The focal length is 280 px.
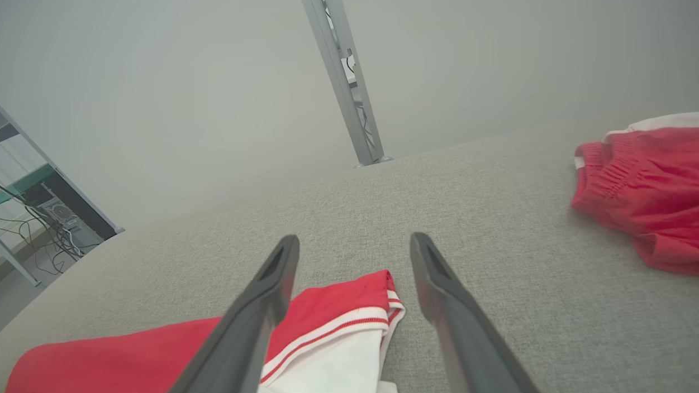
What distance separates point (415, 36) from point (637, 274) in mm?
548

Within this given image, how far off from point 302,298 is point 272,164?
59.4 cm

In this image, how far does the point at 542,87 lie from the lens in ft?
1.849

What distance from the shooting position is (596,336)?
0.142 m

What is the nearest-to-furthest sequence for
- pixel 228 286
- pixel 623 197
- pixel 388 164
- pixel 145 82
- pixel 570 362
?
pixel 570 362, pixel 623 197, pixel 228 286, pixel 388 164, pixel 145 82

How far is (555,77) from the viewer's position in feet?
1.803

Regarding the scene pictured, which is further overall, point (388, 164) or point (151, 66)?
point (151, 66)

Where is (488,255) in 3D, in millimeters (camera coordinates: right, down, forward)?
(106, 46, 208)

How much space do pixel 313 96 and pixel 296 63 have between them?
0.076 m

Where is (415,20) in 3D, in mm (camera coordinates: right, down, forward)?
(128, -340, 553)

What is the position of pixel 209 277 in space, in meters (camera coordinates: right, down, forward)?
(-0.162, 0.093, 0.310)

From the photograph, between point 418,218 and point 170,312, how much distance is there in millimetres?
276

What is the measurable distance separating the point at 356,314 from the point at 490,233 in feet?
0.423

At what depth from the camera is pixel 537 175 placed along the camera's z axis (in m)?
0.265

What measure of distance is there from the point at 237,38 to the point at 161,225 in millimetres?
426

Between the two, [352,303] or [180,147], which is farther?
[180,147]

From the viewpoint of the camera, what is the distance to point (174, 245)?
0.402 metres

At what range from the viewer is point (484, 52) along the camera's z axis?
0.555m

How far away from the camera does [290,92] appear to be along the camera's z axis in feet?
2.163

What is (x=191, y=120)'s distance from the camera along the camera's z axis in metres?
0.731

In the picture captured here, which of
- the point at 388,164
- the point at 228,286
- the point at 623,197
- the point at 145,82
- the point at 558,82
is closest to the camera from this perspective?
the point at 623,197

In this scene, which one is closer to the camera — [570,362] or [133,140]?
[570,362]

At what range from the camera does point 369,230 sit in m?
0.279
